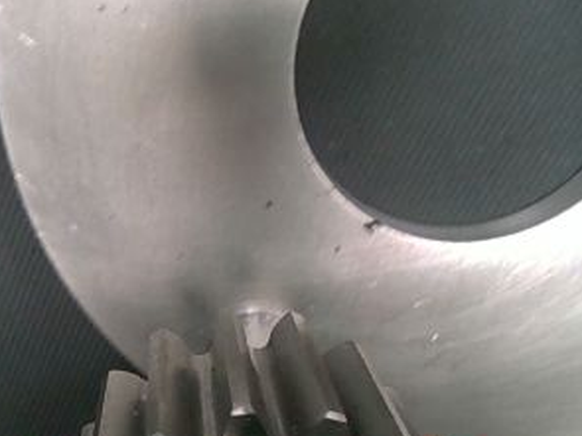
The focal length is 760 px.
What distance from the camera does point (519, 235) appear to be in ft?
0.390

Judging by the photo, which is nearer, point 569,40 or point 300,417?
point 300,417

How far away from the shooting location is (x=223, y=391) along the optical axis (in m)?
0.079

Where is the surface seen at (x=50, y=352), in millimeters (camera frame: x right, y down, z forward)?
(-42, 23, 127)

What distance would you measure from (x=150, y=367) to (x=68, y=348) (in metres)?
0.048

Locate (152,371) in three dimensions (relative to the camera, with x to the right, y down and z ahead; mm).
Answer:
(-16, 17, 83)

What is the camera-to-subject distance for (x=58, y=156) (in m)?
0.109

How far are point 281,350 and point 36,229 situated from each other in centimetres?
4.6

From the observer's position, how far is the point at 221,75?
0.354 ft

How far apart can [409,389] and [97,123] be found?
65 mm

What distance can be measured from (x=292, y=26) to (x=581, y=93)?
44mm

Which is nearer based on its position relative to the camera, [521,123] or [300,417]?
[300,417]

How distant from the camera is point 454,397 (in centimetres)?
12.6

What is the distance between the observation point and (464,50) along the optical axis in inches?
4.54

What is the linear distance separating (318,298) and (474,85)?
0.128ft

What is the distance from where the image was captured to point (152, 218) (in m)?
0.113

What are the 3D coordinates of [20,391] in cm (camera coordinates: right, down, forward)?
(-4.8, 3.1, 12.9)

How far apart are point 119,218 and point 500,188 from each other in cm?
5.8

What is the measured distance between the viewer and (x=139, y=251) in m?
0.115

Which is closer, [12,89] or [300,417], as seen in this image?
[300,417]

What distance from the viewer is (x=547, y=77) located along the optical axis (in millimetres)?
118
